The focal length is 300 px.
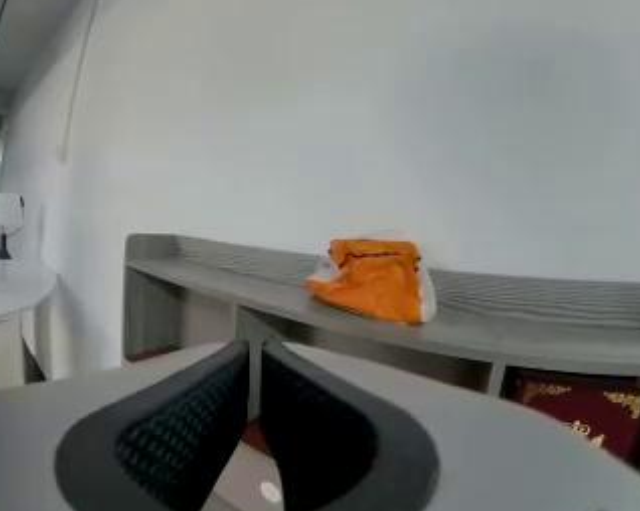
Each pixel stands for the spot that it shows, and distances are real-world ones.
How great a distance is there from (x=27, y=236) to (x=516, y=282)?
2.411 meters

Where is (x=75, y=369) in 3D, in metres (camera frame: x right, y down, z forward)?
(-1.001, 0.534, 1.025)

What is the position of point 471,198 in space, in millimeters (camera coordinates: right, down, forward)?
(200, -69, 383)

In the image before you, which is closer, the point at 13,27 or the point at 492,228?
the point at 492,228

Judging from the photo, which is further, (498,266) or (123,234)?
(123,234)

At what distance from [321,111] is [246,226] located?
0.249 m

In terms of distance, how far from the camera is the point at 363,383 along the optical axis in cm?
8.3

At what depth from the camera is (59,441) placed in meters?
0.041

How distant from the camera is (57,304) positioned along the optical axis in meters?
1.108

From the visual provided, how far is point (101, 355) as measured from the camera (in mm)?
878

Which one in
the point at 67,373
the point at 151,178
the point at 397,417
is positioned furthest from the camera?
the point at 67,373

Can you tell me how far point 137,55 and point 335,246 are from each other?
960 mm

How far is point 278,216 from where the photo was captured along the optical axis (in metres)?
0.521

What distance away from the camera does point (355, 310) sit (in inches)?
14.03

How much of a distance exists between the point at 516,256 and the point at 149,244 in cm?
64.1

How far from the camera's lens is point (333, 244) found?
40.0 centimetres

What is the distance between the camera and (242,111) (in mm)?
548

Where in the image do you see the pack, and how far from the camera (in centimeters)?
(375,280), 35.6 centimeters
